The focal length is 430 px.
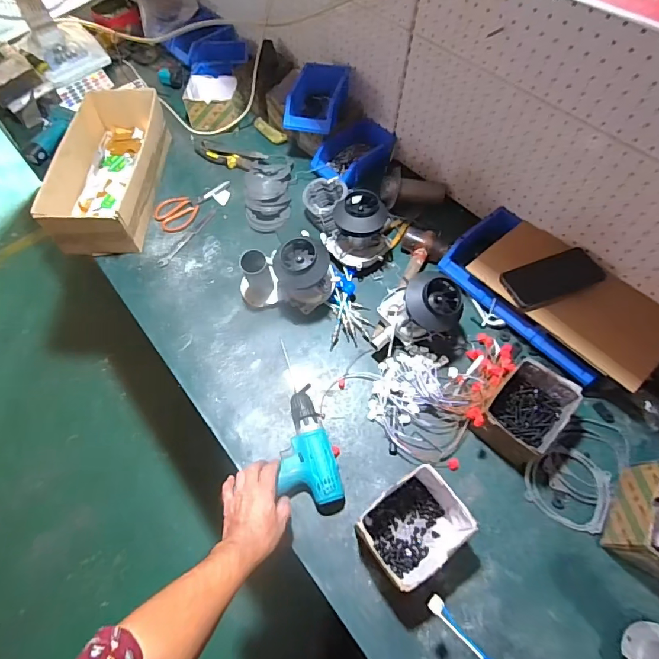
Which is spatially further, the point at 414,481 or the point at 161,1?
the point at 161,1

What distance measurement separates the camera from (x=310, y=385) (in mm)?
845

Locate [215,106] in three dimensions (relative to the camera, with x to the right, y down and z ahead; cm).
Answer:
(-31.2, -60.6, 110.2)

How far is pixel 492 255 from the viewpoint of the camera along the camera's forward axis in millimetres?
884

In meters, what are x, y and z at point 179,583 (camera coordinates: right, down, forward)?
(-0.163, 0.270, 0.467)

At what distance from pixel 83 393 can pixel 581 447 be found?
1598 millimetres

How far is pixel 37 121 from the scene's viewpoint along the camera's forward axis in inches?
46.47

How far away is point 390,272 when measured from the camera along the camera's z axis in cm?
94.9

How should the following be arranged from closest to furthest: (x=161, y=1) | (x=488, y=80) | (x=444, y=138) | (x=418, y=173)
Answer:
(x=488, y=80) → (x=444, y=138) → (x=418, y=173) → (x=161, y=1)

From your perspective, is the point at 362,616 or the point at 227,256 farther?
the point at 227,256

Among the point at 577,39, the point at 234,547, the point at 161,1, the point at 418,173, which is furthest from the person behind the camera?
the point at 161,1

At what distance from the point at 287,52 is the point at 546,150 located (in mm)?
754

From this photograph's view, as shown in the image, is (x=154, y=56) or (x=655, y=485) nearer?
(x=655, y=485)

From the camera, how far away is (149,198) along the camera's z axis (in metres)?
1.003

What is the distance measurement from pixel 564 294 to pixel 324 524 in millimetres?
585

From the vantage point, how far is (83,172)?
101.0cm

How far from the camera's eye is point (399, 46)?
86.9cm

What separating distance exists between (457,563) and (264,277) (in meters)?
0.596

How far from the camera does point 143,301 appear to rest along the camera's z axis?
903mm

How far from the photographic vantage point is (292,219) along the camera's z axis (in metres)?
1.017

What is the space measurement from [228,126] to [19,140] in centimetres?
67.6

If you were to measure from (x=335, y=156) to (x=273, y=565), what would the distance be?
45.02 inches

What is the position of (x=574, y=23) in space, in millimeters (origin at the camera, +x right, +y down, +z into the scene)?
(348, -443, 633)
